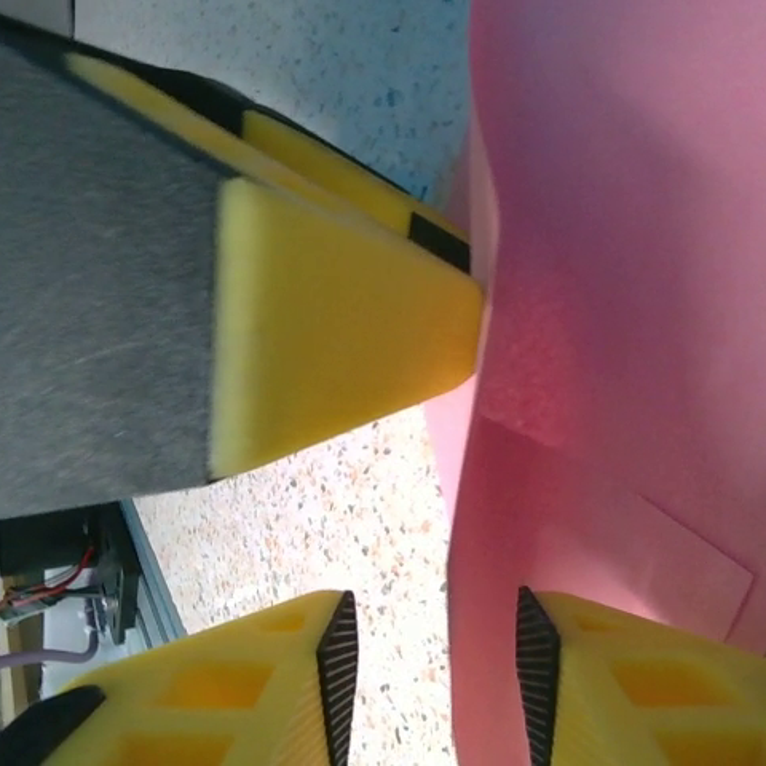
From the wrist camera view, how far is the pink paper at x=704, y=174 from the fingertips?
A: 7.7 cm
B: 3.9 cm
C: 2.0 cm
A: 7.7 cm
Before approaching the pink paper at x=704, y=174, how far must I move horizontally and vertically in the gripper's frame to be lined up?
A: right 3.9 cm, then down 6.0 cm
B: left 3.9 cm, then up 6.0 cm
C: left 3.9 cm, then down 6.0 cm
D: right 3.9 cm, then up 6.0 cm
D: right 3.9 cm, then up 6.0 cm
